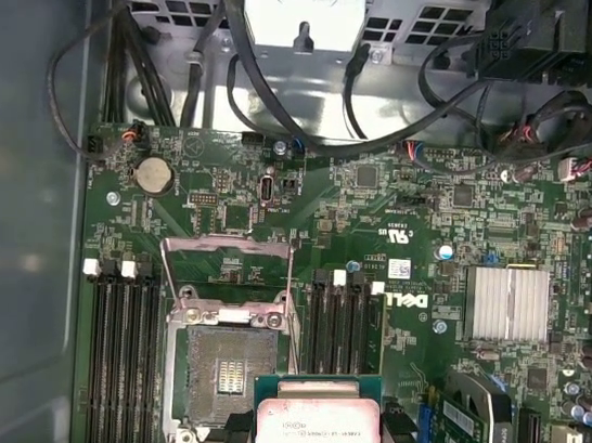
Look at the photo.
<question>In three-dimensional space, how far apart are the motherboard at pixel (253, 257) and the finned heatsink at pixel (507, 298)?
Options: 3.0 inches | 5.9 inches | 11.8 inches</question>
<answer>5.9 inches</answer>
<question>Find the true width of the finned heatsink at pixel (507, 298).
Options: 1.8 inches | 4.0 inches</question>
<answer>1.8 inches</answer>
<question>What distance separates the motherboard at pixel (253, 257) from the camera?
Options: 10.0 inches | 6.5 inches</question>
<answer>10.0 inches</answer>
